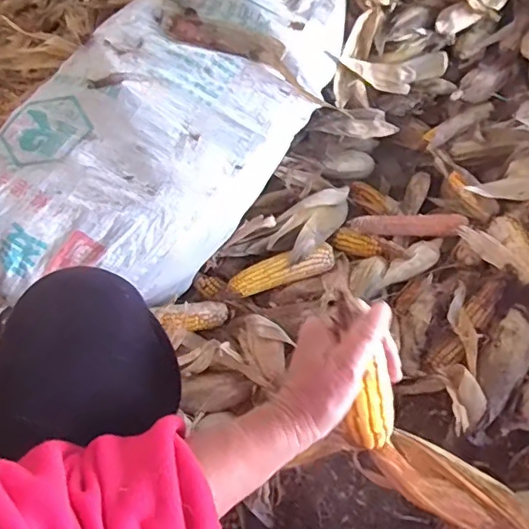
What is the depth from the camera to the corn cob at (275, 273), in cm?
85.6
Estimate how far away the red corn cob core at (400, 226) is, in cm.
87.7
